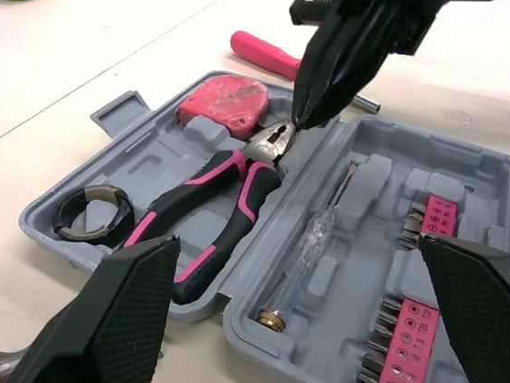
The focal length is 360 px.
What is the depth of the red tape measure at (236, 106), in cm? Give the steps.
True size ≈ 5.8 cm
Edge pixels: (190, 95), (264, 113)
Apparent size = √((264 − 190)² + (113 − 95)²) = 76 px
Distance from the camera = focal length × true size / apparent size = 360 × 5.8 / 76 = 27.5 cm
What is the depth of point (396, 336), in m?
0.152
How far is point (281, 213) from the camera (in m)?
0.196
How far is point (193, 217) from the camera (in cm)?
20.4
